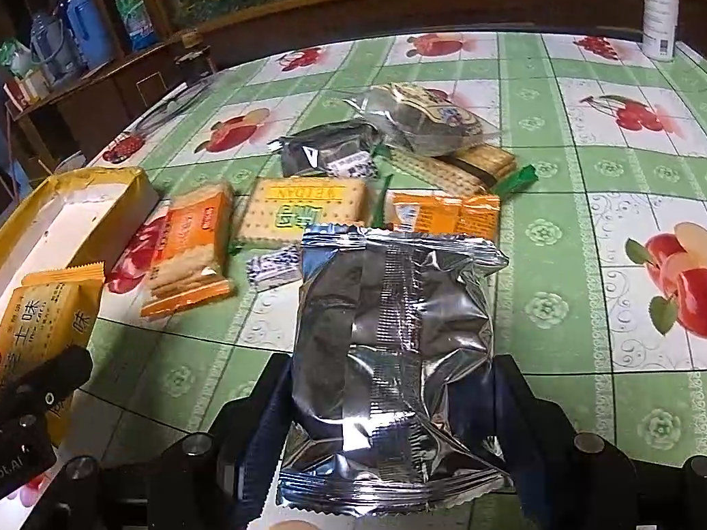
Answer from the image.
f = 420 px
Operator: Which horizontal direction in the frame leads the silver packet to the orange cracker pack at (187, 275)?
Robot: left
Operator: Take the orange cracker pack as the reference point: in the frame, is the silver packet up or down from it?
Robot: down
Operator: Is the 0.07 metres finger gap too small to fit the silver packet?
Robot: no
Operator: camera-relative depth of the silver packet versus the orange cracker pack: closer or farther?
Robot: closer
